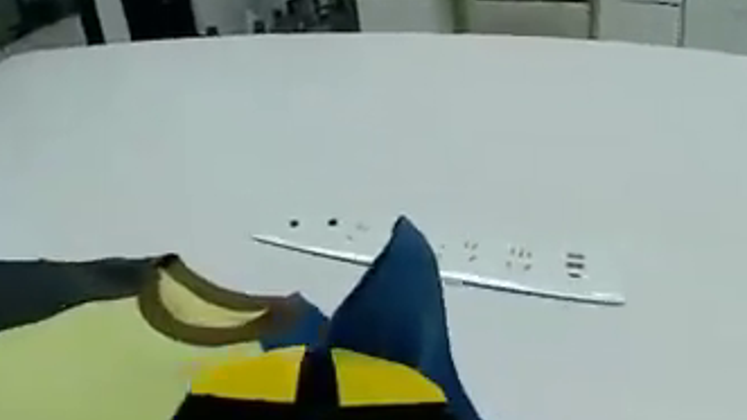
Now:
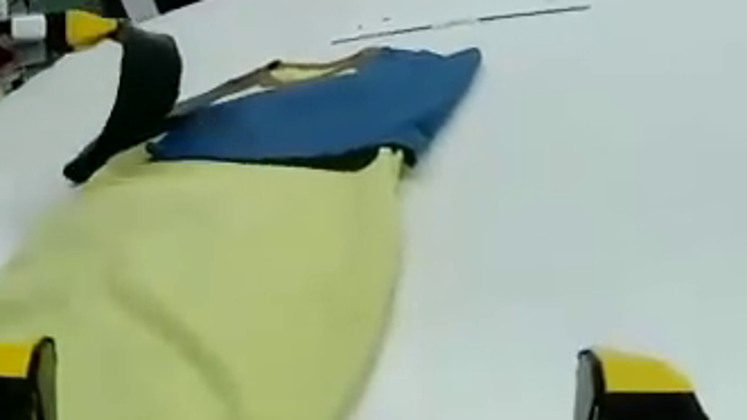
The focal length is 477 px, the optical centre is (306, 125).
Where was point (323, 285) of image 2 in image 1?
out of view
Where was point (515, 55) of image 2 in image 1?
[497, 410]
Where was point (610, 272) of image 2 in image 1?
out of view
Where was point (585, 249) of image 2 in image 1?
out of view
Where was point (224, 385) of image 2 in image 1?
out of view
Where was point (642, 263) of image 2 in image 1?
out of view
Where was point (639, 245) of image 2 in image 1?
out of view
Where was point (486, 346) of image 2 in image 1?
out of view
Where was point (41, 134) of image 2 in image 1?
out of view
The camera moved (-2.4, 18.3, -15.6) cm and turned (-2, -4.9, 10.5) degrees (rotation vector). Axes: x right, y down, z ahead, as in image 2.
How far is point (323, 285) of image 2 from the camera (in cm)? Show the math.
In image 1: out of view, so can't triangulate
Depth ≈ 22.0 cm
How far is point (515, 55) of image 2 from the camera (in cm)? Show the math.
In image 1: (497, 410)
Lens distortion: too large to triangulate
Depth ≈ 36.2 cm
